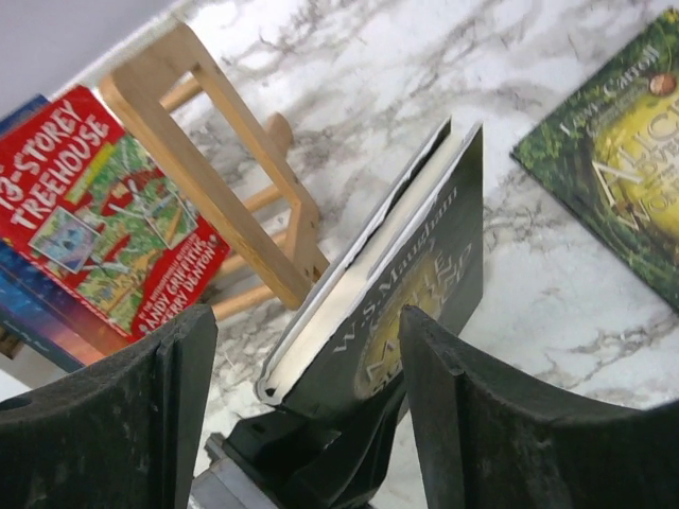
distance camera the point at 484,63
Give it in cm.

41.5 cm

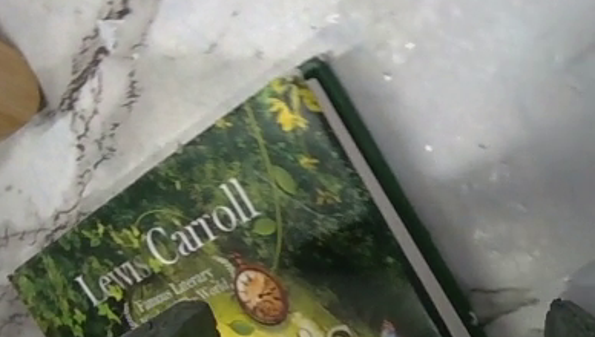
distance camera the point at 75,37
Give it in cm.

20.0 cm

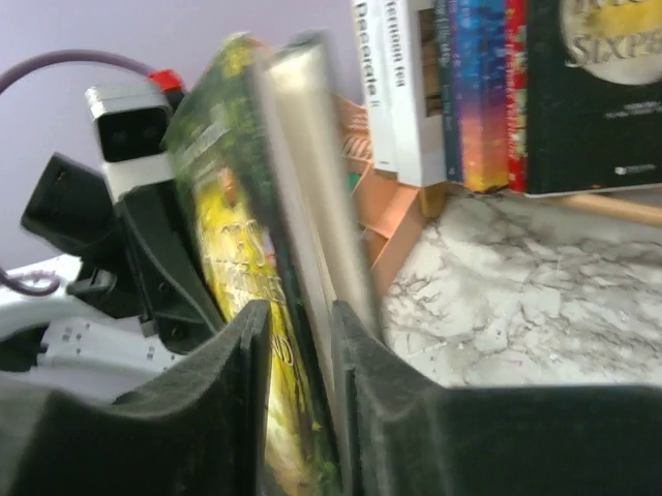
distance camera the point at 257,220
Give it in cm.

16.0 cm

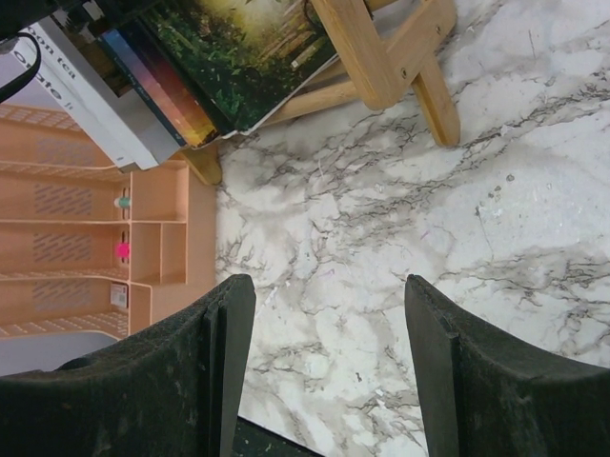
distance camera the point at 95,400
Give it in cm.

5.8 cm

